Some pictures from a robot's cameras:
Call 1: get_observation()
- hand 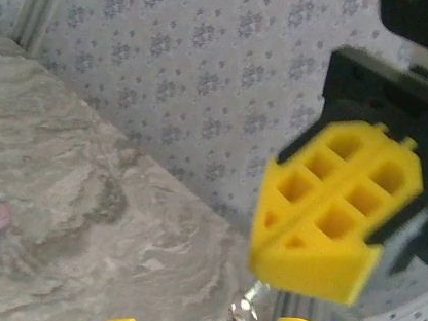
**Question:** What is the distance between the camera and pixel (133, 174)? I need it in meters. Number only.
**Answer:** 0.697

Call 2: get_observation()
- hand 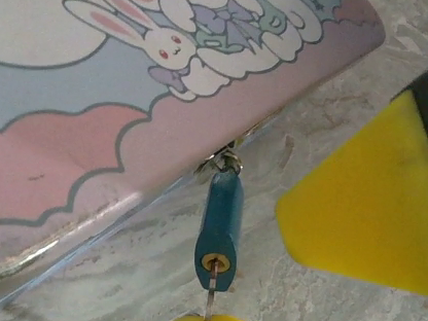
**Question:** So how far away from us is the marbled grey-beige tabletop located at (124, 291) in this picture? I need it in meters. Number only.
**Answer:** 0.133

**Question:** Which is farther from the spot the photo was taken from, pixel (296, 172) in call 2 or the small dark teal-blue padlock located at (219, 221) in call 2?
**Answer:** pixel (296, 172) in call 2

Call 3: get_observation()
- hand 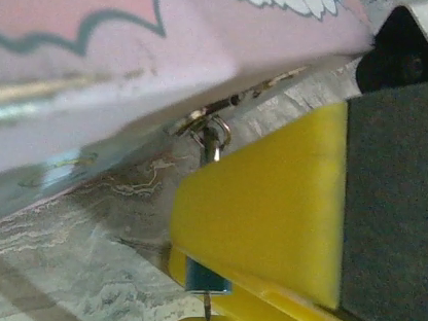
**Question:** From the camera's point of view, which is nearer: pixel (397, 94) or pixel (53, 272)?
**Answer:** pixel (397, 94)

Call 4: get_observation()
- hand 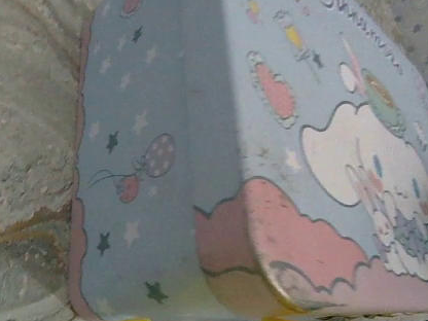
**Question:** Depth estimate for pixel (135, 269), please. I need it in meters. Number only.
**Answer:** 0.095

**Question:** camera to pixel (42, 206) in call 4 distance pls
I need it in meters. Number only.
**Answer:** 0.125

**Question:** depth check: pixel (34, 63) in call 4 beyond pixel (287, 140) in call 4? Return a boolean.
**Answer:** true

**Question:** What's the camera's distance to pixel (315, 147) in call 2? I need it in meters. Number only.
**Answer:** 0.229

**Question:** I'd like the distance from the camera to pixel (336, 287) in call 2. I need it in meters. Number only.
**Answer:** 0.187

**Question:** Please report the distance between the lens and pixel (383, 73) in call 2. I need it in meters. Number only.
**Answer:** 0.321

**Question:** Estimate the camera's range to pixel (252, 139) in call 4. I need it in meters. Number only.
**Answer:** 0.084

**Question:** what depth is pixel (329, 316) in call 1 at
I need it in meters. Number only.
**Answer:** 0.741

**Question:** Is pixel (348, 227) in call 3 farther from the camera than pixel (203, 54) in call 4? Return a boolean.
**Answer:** false

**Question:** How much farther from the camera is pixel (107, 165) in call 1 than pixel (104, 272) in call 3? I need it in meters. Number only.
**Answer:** 0.562

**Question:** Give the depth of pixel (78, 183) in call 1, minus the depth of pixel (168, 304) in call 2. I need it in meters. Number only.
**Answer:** 0.457

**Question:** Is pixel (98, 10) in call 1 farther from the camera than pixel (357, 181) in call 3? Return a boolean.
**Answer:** true

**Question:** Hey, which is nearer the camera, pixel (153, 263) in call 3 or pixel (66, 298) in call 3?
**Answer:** pixel (66, 298) in call 3

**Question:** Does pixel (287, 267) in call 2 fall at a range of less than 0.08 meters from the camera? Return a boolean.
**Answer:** false

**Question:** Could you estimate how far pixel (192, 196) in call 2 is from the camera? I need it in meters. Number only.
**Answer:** 0.167

